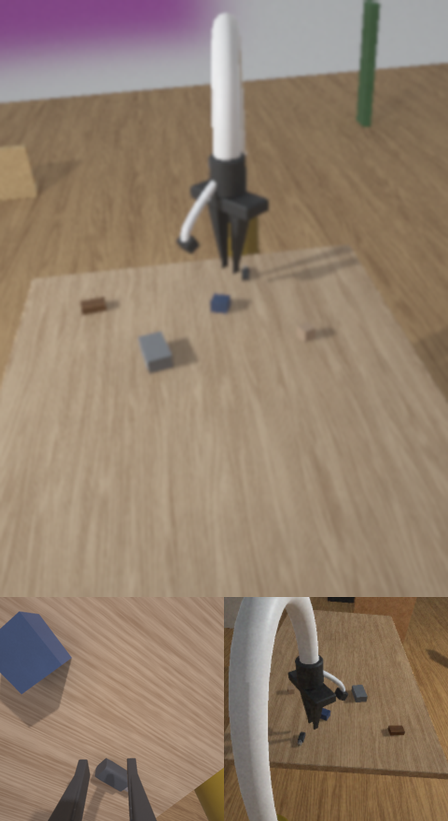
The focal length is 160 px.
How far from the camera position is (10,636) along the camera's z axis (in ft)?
0.271

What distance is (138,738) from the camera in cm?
13.5

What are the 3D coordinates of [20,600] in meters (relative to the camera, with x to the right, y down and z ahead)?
(-0.050, -0.060, 0.095)

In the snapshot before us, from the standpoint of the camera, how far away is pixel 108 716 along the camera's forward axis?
0.126 meters

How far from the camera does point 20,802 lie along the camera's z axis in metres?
0.176

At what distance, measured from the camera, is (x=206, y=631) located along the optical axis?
98 mm

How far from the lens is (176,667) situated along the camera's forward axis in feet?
0.355

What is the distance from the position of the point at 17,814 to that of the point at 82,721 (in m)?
0.148

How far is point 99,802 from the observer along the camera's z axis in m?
0.174

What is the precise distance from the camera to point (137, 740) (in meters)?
0.136

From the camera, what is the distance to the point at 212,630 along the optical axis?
9.8cm

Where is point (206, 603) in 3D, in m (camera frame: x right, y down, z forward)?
(0.054, -0.059, 0.092)

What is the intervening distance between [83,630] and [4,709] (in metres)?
0.083

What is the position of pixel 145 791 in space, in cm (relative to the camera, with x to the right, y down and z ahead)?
(3.5, 8.4, 16.5)
